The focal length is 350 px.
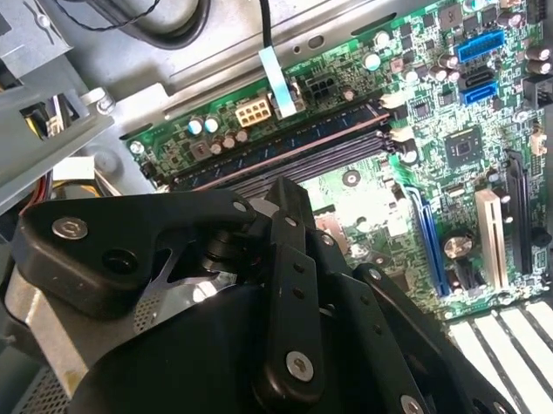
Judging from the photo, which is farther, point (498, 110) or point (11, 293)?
point (498, 110)

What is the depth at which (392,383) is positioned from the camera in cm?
6.6

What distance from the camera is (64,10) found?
0.602 ft

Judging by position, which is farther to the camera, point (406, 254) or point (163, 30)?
point (406, 254)

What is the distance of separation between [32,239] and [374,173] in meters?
0.20

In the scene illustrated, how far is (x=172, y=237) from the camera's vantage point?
0.09m

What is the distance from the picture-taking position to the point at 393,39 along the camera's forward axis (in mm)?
184

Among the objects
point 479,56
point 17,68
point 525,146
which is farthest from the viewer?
point 525,146

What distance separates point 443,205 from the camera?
9.32 inches

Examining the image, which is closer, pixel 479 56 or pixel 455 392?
pixel 455 392

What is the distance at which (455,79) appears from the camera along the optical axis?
0.18 meters

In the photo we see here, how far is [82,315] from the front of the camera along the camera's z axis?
6.5 cm

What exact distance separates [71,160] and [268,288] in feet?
0.55

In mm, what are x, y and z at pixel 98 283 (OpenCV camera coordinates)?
(-33, 14, 63)

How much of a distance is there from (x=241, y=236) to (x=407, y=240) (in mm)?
179

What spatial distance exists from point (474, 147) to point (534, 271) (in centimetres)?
12.7

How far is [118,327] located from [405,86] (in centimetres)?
19.1

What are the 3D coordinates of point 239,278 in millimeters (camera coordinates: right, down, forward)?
(-12, 23, 110)

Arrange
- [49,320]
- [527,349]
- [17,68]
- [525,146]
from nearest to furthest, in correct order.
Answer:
[49,320], [17,68], [525,146], [527,349]

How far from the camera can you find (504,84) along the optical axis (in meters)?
0.20

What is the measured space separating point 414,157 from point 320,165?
2.36 inches

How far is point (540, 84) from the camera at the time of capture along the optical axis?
0.18 m

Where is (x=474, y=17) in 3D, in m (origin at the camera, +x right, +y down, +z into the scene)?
(0.103, -0.098, 0.177)
